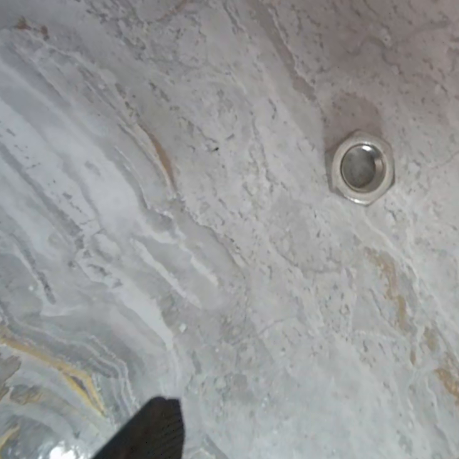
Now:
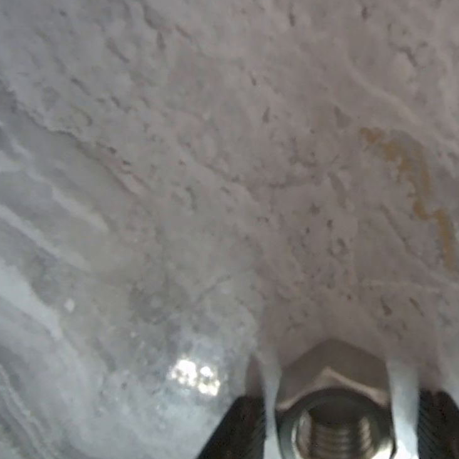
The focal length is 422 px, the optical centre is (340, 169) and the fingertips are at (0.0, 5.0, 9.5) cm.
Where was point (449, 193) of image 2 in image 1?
[405, 286]
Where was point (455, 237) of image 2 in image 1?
[406, 310]
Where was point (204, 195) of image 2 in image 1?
[277, 271]
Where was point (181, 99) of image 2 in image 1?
[276, 219]
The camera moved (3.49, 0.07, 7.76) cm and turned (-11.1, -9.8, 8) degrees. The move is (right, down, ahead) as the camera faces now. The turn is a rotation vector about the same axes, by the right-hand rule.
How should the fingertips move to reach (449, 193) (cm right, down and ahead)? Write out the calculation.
Match in image 1: (405, 286)
Lens distortion: small, but non-square pixels can throw off triangulation
Depth ≈ 8.6 cm
Right of the camera = (x - centre x) * depth / focal length = (449 - 340) * 8.6 / 422 = 2.2 cm
Down from the camera = (y - centre y) * depth / focal length = (193 - 169) * 8.6 / 422 = 0.5 cm
Offset = (right, down, depth) - fingertips = (2.2, 0.5, 8.6) - (0.0, 5.0, 9.5) = (2.2, -4.5, -0.9) cm
Would the fingertips close on that exact spot? no
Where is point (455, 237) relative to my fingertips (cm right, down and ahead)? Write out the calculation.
Match in image 1: (406, 310)
Lens distortion: small
Corrected for the turn = (406, 310) rotated by (11.1, 9.8, -8) degrees = (492, 213)
Disparity in x = 492 - 455 = 37 px
Pixels from centre = 492 - 340 = 152 px
Depth = (focal length * move right - pixels from centre * move ahead) / disparity = (422 * 3.49 - 152 * 7.76) / 37 = (1472.78 - 1179.52) / 37 = 293.26 / 37 = 7.9 cm
Right of the camera = (x - centre x) * depth / focal length = (455 - 340) * 7.9 / 422 = 2.2 cm
Down from the camera = (y - centre y) * depth / focal length = (237 - 169) * 7.9 / 422 = 1.3 cm
Offset = (right, down, depth) - fingertips = (2.2, 1.3, 7.9) - (0.0, 5.0, 9.5) = (2.2, -3.7, -1.6) cm
Would the fingertips close on that exact spot? no
